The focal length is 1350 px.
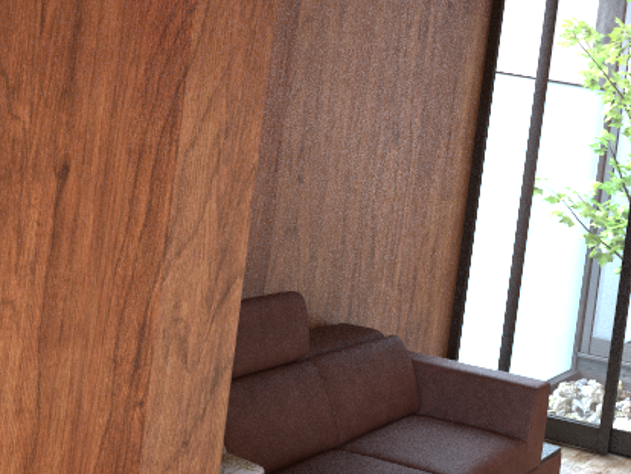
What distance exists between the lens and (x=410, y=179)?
5.31m

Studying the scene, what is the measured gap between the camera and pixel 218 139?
2460mm

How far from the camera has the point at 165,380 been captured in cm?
245

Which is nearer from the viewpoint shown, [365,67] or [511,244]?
[365,67]

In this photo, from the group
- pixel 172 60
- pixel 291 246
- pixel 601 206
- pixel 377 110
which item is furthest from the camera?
pixel 601 206

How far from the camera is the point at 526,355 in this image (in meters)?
5.81

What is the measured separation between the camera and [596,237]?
5627 mm

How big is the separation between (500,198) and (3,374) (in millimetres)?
3986

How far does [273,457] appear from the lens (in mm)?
3850

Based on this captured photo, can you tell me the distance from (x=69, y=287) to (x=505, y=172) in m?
3.86

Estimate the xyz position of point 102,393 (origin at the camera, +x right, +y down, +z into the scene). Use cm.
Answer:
(-35, 26, 229)

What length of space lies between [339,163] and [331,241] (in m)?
0.28

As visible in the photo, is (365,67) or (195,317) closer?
(195,317)

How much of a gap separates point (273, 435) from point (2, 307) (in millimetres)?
1931

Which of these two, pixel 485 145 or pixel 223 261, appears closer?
pixel 223 261

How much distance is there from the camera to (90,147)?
2.14 meters

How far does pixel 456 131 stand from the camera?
565 cm

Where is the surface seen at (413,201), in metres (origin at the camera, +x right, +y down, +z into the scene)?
(0.39, -0.14, 5.38)

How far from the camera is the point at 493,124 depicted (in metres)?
5.82

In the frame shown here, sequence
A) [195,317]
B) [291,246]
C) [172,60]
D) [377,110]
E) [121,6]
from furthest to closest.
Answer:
[377,110]
[291,246]
[195,317]
[172,60]
[121,6]

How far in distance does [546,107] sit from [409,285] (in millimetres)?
988

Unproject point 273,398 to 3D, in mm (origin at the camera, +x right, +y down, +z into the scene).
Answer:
(-117, 460, 3939)

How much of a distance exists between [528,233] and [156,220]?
11.9ft
